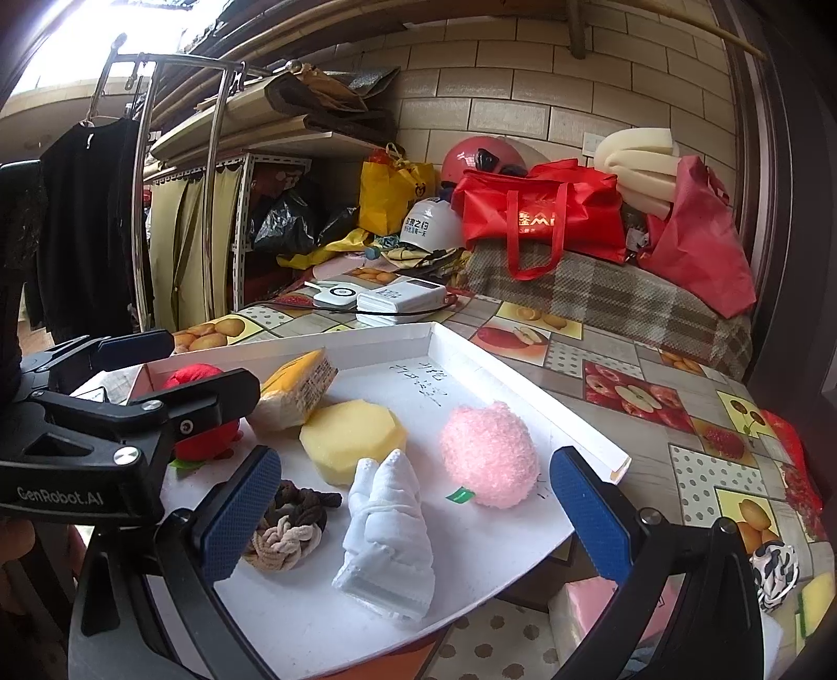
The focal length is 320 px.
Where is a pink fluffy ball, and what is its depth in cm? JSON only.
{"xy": [489, 461], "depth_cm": 17.5}
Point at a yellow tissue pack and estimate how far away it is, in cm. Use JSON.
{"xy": [301, 385], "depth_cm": 21.1}
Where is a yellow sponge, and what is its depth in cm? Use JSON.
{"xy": [351, 434], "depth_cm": 19.4}
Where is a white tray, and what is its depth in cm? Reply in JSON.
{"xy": [591, 445], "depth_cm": 20.4}
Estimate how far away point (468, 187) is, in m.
0.686
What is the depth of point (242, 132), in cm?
68.7
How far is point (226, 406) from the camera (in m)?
0.102
